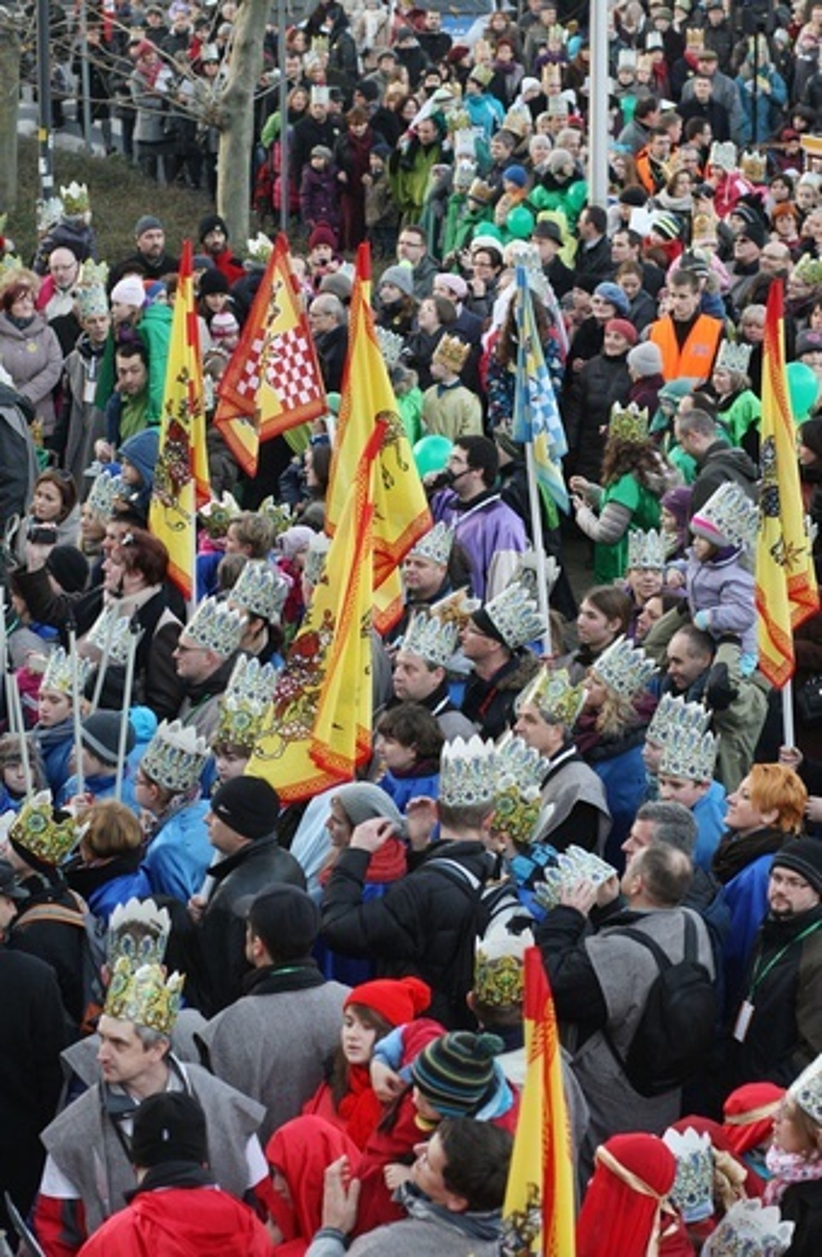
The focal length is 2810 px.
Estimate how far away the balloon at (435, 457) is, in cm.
1393.8
